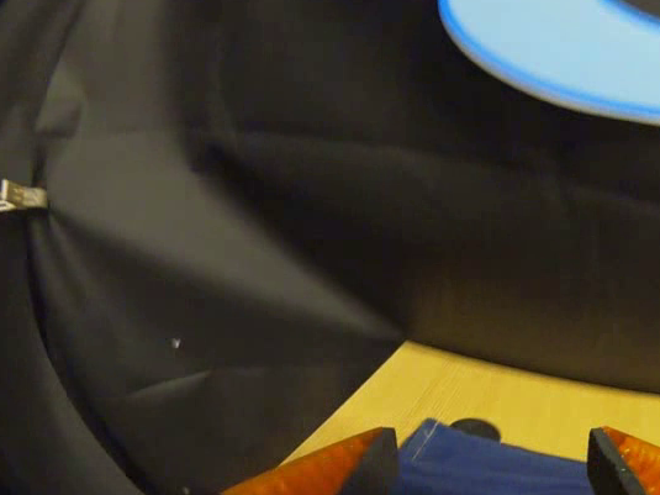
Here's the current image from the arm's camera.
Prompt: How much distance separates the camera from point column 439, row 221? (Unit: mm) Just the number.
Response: 323

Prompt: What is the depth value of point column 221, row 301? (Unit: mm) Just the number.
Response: 495

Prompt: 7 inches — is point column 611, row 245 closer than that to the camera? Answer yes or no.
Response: No.

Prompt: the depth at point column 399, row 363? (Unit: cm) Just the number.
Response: 46.1

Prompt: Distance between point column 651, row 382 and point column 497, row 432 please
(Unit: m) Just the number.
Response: 0.185

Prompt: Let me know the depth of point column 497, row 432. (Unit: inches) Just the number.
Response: 12.6

